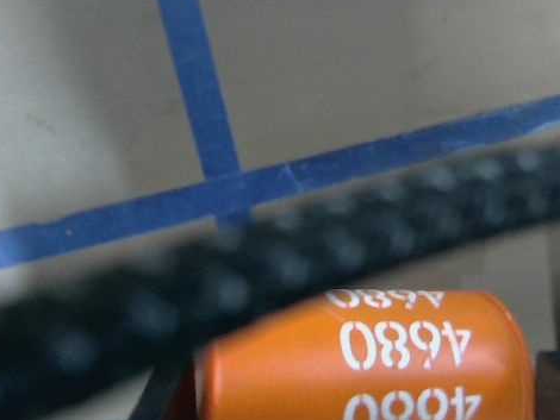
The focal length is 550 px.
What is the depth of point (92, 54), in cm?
13.6
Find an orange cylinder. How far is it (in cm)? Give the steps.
Location: (354, 368)
Edge pixels: (205, 367), (530, 367)
Apparent size = 530 - 205 = 325 px
Real size: about 7.6 cm
Depth = focal length * real size / apparent size = 550 * 7.6 / 325 = 12.9 cm
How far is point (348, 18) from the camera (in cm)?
15.0
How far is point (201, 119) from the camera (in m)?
0.15
